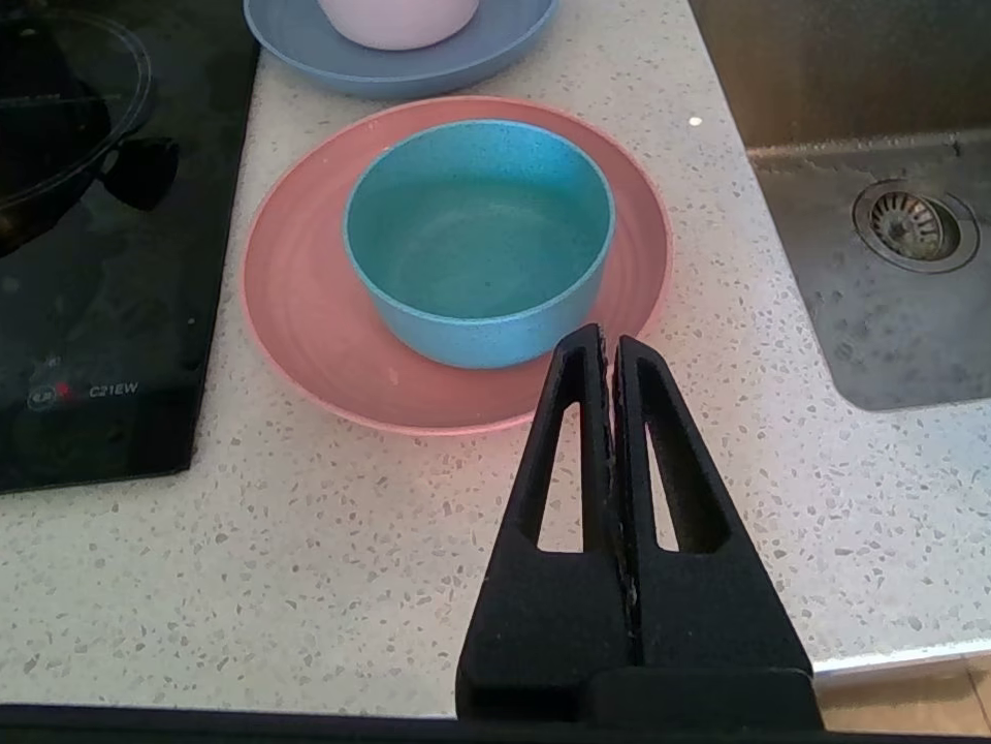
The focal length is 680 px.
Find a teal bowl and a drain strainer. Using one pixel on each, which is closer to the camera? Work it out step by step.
Teal bowl: at (481, 218), depth ≈ 31.6 cm
Drain strainer: at (918, 228), depth ≈ 61.4 cm
Depths: 31.6 < 61.4
Closer: teal bowl
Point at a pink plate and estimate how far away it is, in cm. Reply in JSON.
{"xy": [334, 352], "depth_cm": 27.9}
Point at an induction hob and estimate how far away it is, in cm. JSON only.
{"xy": [64, 104], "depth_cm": 40.1}
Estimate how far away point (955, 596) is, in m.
0.253
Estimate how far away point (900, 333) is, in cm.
55.7
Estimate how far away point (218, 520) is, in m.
0.284
